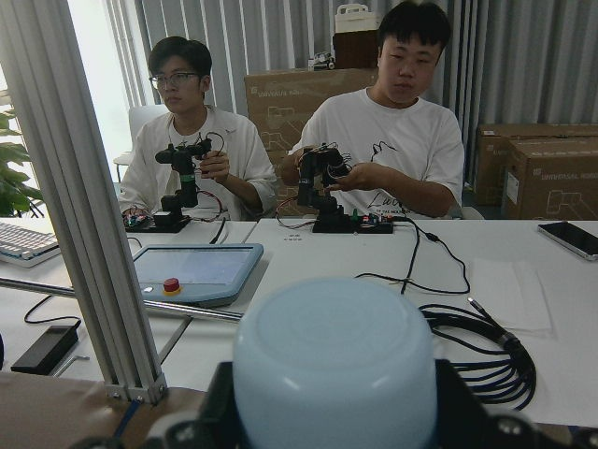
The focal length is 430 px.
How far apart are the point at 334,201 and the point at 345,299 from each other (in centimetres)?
96.3

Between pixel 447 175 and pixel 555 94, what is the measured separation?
2125mm

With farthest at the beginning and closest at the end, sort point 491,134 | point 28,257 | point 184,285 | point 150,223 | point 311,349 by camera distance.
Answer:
point 491,134 > point 150,223 > point 28,257 > point 184,285 > point 311,349

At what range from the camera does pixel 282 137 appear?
288.8cm

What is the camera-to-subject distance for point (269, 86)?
2.77 metres

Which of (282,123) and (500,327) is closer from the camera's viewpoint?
(500,327)

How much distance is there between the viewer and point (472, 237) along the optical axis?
100.2 centimetres

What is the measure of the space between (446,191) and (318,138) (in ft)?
1.50

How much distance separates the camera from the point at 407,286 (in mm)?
839

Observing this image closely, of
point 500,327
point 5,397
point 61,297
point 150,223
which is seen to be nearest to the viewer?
point 5,397

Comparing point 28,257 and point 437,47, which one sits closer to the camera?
point 28,257

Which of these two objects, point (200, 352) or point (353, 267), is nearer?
point (200, 352)

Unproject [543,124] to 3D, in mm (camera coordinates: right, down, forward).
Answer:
(1658, -681, 2966)

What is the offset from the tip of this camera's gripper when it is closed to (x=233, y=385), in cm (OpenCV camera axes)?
(-3.3, -0.7, -2.2)

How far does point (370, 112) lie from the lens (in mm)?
1427

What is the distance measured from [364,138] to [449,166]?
285 mm

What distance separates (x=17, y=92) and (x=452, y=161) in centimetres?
126.3

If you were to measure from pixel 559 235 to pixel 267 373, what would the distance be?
3.384 feet

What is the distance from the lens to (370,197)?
1.37 metres

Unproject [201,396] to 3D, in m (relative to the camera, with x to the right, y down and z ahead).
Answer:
(-0.118, 0.203, 0.514)

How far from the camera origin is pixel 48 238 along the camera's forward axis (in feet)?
3.62

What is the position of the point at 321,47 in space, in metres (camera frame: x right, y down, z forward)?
(0.146, -1.240, 3.041)

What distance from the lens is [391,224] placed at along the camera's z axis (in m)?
1.07

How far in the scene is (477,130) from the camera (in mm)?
3009

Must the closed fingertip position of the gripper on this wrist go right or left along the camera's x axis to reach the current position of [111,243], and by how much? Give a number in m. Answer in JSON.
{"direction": "left", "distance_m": 0.197}

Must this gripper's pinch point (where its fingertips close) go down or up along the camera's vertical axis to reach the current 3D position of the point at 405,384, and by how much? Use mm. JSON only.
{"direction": "up", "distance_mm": 18}

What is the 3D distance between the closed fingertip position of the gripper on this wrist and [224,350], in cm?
58.5
